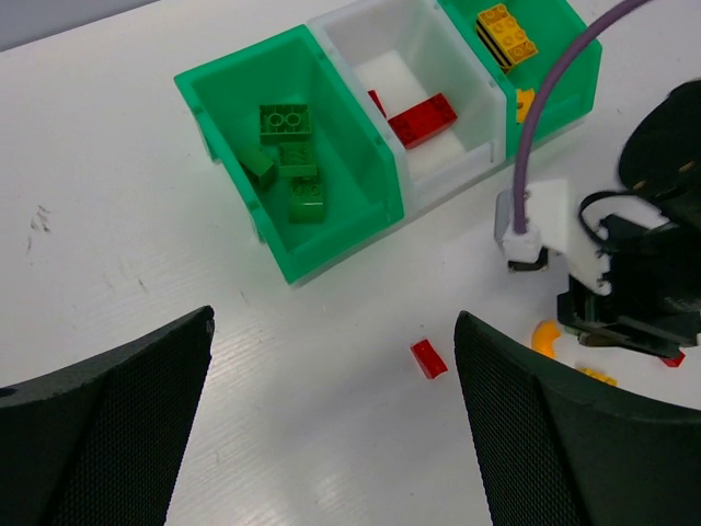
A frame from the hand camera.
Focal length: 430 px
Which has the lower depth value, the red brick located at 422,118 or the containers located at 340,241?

containers

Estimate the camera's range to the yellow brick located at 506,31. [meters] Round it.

0.42

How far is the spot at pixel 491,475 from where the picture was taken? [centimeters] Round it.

11

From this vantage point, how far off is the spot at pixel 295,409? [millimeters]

363

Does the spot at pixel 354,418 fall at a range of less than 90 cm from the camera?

yes

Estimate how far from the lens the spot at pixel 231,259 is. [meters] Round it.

0.39

